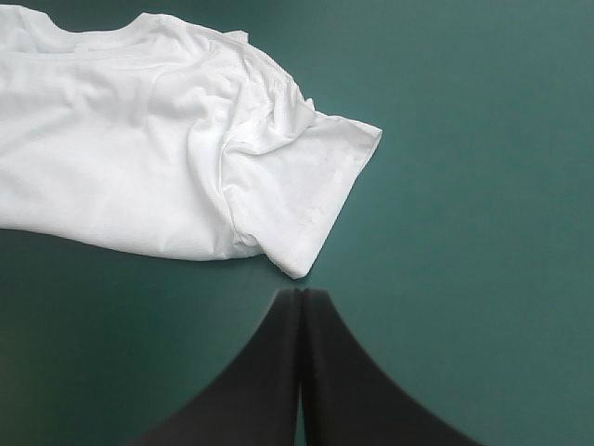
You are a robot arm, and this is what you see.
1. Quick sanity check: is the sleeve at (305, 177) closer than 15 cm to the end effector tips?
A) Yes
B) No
B
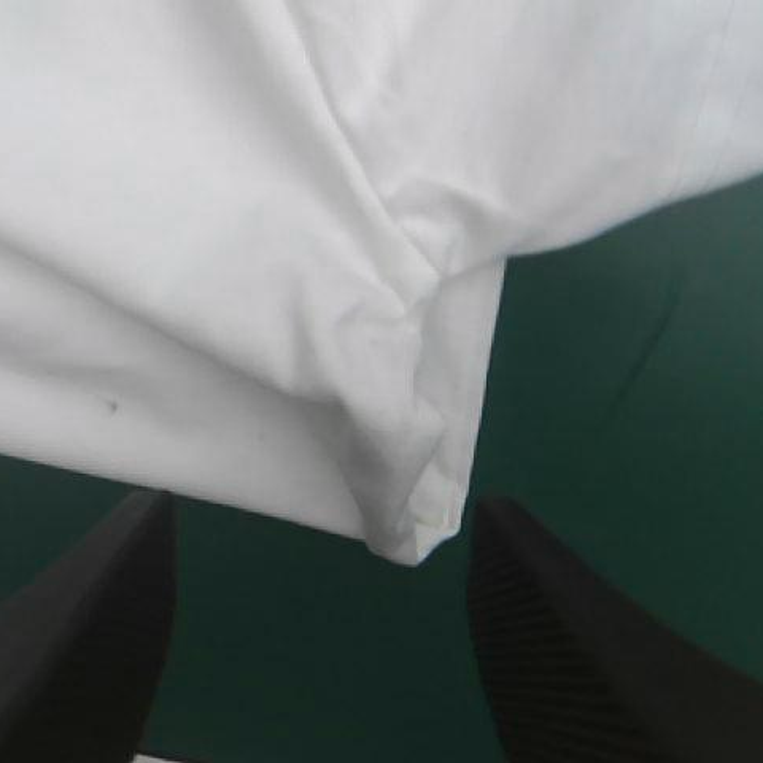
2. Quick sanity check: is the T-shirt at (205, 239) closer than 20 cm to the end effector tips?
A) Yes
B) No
A
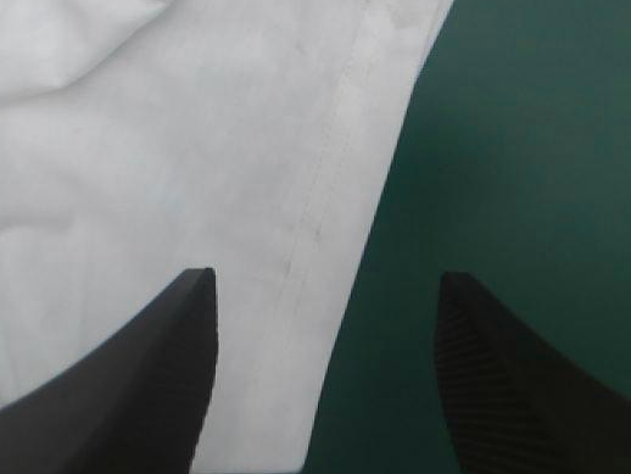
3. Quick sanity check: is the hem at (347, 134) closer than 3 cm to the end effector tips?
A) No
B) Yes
A
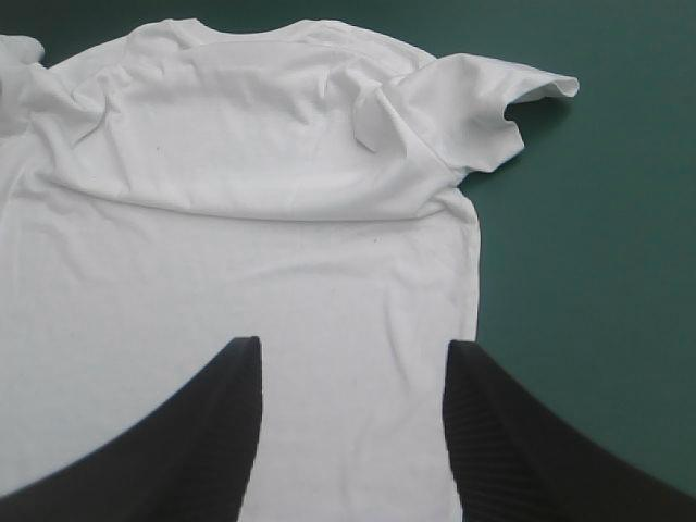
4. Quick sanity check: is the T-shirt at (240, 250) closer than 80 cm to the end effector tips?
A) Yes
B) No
A
